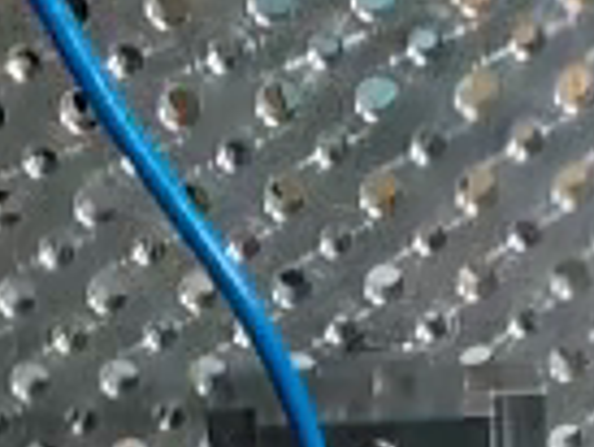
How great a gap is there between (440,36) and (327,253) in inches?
2.01

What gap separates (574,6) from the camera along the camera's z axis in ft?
0.85

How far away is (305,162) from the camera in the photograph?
27.3 centimetres

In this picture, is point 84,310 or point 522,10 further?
point 84,310

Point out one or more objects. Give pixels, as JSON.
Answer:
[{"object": "blue cable", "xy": [140, 149]}]

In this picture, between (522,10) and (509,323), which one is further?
(509,323)

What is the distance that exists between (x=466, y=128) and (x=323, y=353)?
0.196 feet

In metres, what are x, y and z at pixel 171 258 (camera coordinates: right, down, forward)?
(-0.027, 0.008, 0.282)

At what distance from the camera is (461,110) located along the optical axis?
0.27 m

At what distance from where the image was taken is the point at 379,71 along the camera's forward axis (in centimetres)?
26.6

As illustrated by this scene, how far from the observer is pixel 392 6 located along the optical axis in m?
0.26

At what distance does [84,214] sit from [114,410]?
1.81 inches

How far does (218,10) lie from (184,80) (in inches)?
0.62

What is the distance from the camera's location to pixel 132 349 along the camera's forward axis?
11.40 inches

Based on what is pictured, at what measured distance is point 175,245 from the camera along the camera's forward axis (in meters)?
0.28

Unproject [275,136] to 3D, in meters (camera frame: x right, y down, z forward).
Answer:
(-0.004, -0.018, 0.272)

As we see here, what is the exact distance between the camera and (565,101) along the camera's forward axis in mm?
267
